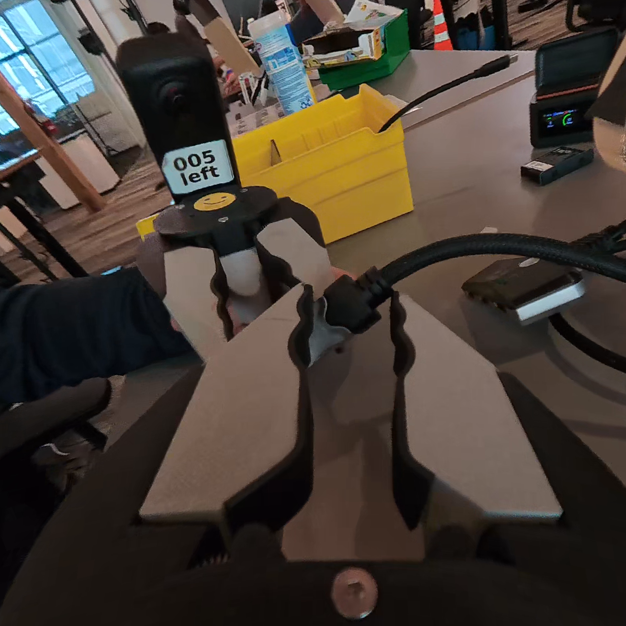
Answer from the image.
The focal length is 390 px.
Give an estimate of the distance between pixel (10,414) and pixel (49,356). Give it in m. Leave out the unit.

0.215

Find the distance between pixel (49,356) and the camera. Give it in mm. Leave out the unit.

405

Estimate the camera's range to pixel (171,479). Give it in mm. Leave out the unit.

70

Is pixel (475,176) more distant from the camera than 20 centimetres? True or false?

True.

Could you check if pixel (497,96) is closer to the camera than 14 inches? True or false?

False.

